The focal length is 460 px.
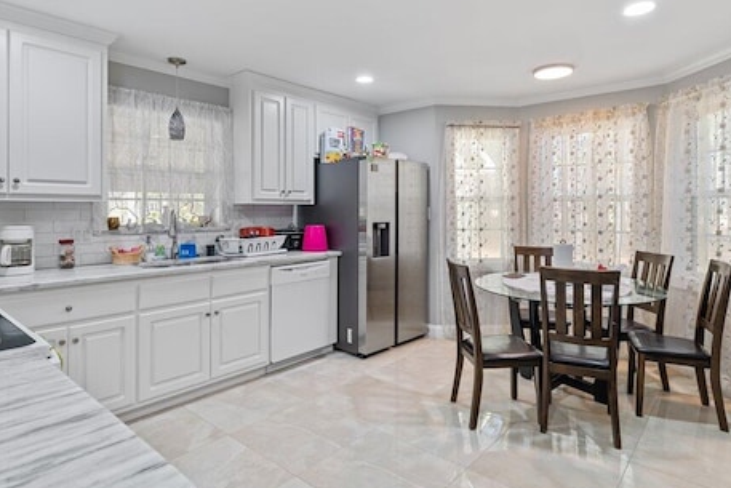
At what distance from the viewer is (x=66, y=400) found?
92 cm

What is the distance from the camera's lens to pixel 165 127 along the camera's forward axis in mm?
3465

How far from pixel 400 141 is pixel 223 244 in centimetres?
222

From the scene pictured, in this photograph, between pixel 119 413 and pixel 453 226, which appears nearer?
pixel 119 413

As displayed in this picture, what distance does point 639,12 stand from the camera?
8.16 ft

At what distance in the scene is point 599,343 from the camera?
8.22 feet

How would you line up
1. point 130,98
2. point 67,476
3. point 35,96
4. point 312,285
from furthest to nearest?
point 312,285, point 130,98, point 35,96, point 67,476

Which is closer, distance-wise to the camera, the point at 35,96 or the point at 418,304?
the point at 35,96

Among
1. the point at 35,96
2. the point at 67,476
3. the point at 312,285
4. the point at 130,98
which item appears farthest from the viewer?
the point at 312,285

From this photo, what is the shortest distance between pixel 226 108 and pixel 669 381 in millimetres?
4072

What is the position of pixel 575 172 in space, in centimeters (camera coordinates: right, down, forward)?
(192, -67, 415)

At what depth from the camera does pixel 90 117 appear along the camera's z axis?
2.78 meters

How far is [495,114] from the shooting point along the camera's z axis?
453cm

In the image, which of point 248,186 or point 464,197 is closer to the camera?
point 248,186

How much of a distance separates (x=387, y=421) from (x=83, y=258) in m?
2.28

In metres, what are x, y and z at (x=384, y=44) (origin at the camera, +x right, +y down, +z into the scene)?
(0.13, -1.36, 3.02)

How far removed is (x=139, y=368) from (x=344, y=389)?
134 cm

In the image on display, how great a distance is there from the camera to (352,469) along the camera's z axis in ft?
7.68

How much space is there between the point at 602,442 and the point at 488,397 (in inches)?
30.4

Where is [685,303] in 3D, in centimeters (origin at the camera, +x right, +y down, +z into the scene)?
(246, 44, 354)

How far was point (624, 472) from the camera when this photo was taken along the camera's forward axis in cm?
229

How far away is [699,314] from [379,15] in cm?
270

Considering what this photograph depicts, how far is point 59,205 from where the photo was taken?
2.99m
